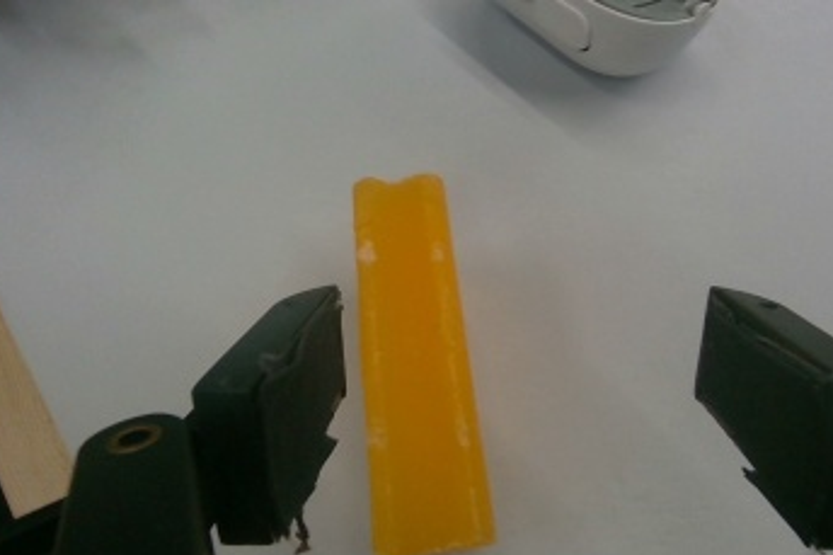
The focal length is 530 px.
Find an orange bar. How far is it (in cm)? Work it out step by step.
Position in the image: (417, 364)
Edges: (360, 371), (469, 359)
Apparent span = √((469 - 360)² + (371 - 359)²) = 110 px
Actual span ≈ 2.9 cm
Distance = focal length × actual span / apparent span = 530 × 2.9 / 110 = 14.0 cm
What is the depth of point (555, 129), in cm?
25.7
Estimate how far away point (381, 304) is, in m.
0.15
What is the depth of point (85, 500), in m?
0.06
